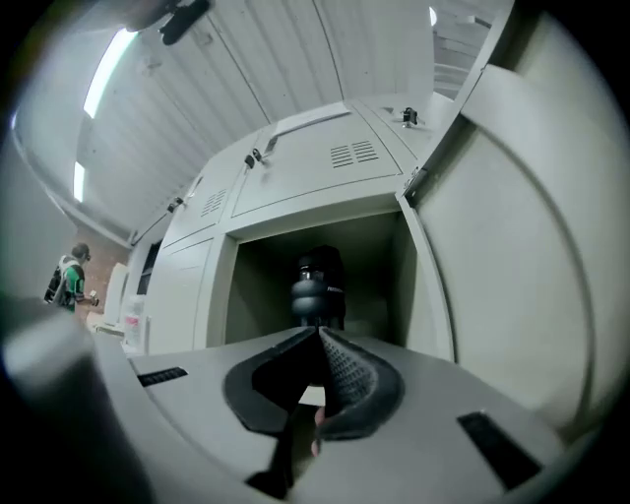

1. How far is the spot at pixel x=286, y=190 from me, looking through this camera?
21.0 cm, roughly.
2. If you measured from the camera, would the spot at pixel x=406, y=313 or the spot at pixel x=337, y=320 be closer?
That's the spot at pixel x=337, y=320.
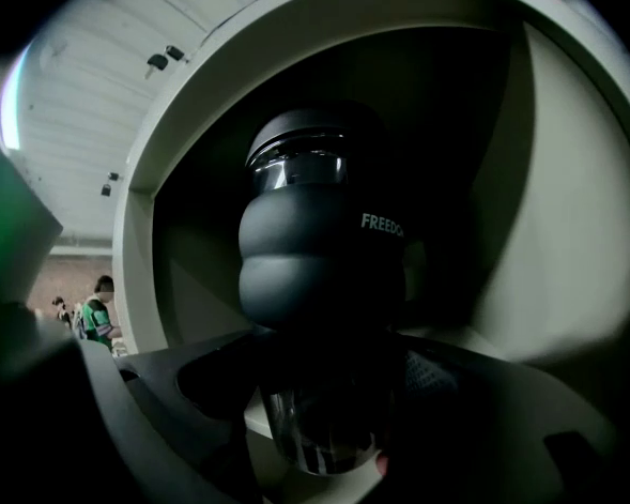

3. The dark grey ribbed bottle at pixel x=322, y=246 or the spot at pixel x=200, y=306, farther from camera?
The spot at pixel x=200, y=306 is farther.
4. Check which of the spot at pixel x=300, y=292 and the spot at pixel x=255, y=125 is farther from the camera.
The spot at pixel x=255, y=125 lies farther out.
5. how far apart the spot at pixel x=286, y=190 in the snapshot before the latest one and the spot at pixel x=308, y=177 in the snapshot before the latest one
Somewhere around 3.8 cm.
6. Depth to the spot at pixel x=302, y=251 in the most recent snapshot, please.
That's 6.8 cm.
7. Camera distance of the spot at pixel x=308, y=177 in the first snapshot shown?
Roughly 20.9 cm.
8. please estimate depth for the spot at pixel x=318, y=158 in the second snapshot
That's 7.4 cm.
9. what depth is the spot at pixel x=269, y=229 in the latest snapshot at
Approximately 7.3 cm.
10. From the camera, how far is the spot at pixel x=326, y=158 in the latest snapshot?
Looks like 7.3 cm.
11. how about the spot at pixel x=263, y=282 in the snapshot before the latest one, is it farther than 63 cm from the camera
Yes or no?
no
